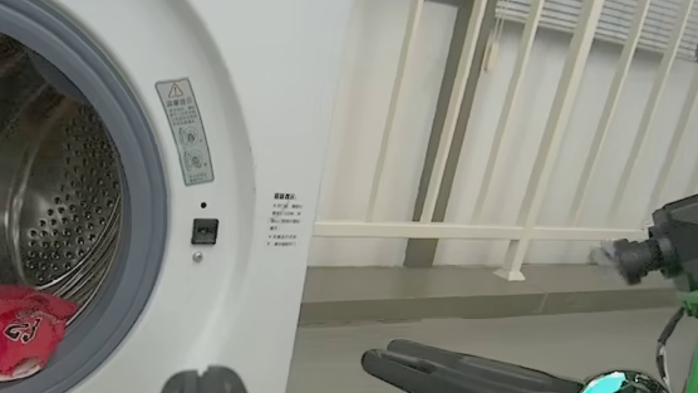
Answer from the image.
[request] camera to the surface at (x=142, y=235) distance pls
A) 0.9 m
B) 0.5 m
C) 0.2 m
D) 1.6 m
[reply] B
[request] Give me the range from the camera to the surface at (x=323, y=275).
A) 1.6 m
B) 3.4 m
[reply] A
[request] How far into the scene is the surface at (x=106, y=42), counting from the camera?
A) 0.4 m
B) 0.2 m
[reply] A
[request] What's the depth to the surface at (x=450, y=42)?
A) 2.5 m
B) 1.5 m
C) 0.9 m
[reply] B
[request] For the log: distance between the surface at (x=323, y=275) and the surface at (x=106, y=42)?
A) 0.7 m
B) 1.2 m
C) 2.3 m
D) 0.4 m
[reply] B
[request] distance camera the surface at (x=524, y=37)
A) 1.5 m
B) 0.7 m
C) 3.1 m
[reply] A
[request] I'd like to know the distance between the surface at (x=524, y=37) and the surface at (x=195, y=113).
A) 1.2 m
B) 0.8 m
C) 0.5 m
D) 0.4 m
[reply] A
